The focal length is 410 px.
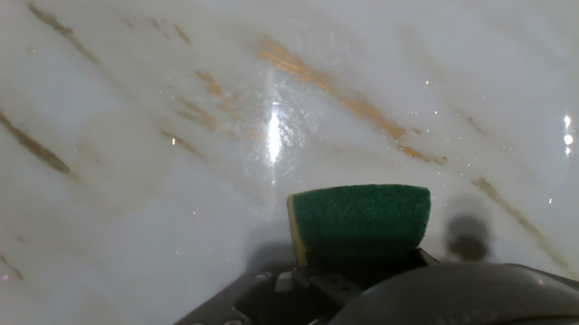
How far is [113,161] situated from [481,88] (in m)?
0.219

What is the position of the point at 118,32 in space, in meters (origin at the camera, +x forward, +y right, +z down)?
(0.238, -0.103, -0.076)

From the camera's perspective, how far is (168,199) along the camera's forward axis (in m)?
0.233

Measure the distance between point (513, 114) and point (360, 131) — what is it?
0.303 feet

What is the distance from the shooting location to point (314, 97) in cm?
24.1

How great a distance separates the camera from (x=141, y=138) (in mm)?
235

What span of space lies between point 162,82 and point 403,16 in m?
0.148

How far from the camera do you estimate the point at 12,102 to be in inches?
9.17

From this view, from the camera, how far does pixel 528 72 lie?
0.811 feet

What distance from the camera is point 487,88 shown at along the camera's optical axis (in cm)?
24.6

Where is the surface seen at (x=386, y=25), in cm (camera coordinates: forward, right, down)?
(24.6, 5.5, -8.3)

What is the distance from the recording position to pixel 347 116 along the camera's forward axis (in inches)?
9.50

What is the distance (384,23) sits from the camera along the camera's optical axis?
0.246 metres

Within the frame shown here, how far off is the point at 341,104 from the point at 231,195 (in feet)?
0.275

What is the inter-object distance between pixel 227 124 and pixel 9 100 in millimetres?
124

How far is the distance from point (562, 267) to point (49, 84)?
316mm

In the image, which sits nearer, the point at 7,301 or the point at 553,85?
the point at 7,301

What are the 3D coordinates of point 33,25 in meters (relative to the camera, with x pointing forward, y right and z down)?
(0.237, -0.151, -0.080)

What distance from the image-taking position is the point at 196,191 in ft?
0.768
